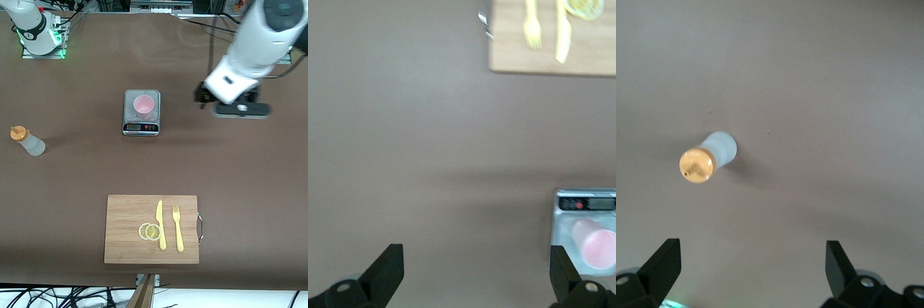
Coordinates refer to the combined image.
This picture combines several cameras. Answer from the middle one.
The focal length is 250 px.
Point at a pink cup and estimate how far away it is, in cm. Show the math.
Location: (598, 247)
Opposite edges: (584, 262), (604, 228)
Apparent size = √((604 - 584)² + (262 - 228)²) = 39 px
Physical size ≈ 7.4 cm
Depth = focal length · physical size / apparent size = 250 · 7.4 / 39 = 47.4 cm
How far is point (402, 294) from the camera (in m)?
0.566
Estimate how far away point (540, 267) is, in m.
0.577
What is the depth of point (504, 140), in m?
0.519
